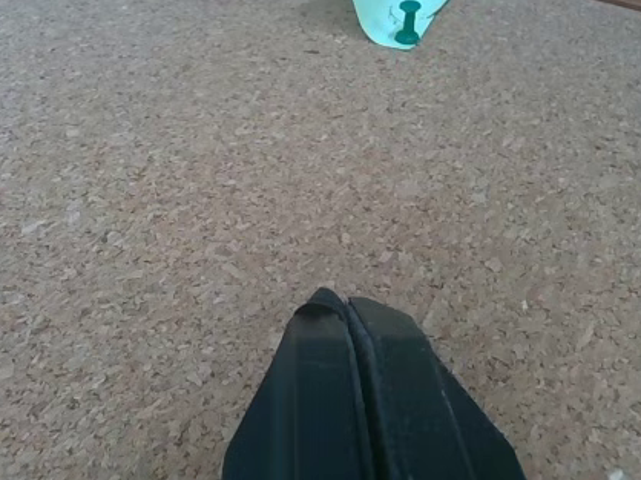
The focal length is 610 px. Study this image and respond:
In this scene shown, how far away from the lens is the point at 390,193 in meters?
0.142

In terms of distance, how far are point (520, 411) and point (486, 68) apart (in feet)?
0.398

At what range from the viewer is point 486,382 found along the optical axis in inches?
4.14

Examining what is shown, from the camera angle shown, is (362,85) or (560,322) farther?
(362,85)

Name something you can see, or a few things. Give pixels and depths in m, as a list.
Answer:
- green pushpin [408,26]: 0.200 m

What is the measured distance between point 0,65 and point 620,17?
0.687 feet

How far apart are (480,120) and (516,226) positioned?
0.141ft

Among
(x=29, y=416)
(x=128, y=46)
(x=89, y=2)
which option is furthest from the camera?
(x=89, y=2)

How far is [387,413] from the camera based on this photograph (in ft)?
0.223

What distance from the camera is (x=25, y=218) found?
5.10 inches

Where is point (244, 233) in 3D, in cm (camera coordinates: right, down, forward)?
(-1.6, -0.1, 13.0)

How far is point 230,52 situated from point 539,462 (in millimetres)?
147

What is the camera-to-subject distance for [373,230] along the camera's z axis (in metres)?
0.132

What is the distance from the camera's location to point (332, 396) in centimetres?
7.2

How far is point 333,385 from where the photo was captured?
0.074 meters

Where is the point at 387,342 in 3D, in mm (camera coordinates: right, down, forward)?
(9, 14, 82)

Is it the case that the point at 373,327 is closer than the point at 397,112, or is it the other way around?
the point at 373,327

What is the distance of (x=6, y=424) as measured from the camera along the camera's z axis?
0.094 meters
